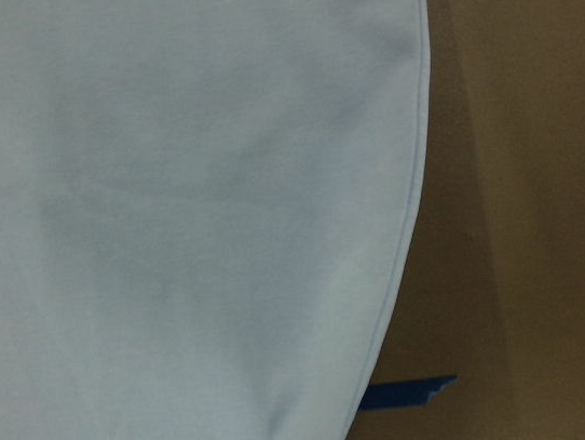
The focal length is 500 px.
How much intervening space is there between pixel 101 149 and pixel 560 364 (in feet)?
0.662

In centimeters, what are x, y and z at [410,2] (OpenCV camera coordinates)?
(4.7, -8.6, 20.1)

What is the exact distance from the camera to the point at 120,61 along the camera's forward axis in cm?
20.8

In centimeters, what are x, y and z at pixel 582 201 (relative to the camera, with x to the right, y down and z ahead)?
(11.1, -0.7, 19.4)

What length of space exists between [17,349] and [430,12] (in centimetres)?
21.9

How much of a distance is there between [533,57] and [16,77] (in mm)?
212

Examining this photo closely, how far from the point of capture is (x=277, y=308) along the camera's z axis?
19.8cm

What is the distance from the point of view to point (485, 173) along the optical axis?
197mm

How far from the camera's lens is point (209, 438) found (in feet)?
0.647

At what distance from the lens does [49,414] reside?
0.673 feet

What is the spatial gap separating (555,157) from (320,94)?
0.309 feet

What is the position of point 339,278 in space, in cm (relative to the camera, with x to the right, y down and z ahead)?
(1.8, 2.2, 19.1)

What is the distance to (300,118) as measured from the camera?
20.2cm

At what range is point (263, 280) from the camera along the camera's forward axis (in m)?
0.201

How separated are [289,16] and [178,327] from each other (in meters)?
0.134

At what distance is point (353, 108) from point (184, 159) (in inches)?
2.83

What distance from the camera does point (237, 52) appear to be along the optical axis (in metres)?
0.205

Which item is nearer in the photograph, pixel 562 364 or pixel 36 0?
pixel 562 364

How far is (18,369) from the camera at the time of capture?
20.7 centimetres
